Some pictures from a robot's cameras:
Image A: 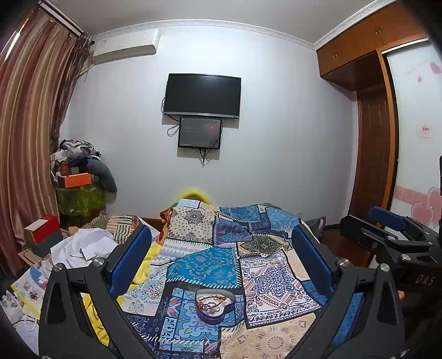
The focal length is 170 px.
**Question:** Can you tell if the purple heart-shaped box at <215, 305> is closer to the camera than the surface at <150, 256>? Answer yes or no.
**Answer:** yes

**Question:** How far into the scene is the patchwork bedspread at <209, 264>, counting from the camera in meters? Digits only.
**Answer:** 0.50

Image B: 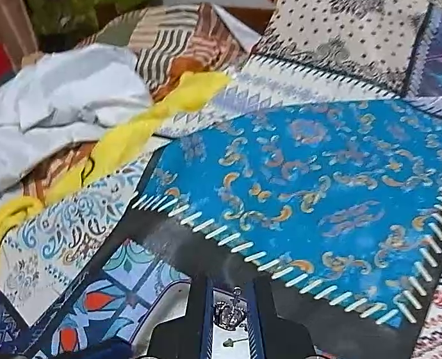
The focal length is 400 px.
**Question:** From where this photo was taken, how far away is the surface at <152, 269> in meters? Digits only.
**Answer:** 0.25

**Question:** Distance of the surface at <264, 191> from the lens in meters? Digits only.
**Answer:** 0.28

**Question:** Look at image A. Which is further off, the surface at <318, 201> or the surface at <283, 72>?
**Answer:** surface at <318, 201>

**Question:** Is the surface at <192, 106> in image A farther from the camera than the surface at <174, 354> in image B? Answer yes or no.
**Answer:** yes

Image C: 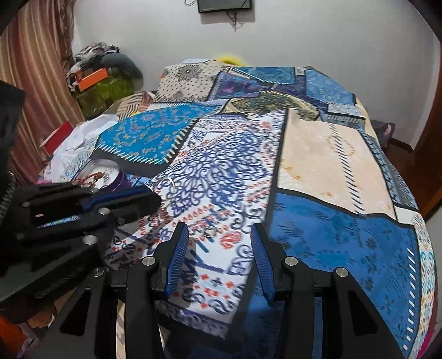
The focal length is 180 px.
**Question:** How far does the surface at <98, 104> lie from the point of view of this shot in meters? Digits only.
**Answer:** 1.22

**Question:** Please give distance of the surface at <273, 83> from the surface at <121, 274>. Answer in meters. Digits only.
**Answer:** 0.73

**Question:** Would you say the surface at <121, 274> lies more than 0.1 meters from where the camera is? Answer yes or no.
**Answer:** no

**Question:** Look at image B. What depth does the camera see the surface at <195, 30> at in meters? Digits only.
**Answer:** 0.96

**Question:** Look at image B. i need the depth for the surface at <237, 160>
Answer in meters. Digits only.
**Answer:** 0.29

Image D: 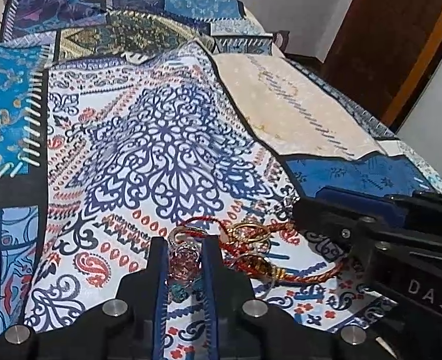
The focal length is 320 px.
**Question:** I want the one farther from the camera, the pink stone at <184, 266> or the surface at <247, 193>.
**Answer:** surface at <247, 193>

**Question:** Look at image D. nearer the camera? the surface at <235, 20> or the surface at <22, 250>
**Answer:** surface at <22, 250>

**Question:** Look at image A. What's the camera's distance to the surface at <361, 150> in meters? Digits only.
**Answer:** 1.68

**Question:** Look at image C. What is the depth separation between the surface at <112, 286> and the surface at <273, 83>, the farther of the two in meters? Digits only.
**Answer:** 0.54

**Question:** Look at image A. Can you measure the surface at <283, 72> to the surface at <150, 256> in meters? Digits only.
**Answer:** 2.10

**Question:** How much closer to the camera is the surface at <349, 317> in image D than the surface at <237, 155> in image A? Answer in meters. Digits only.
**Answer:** 1.57

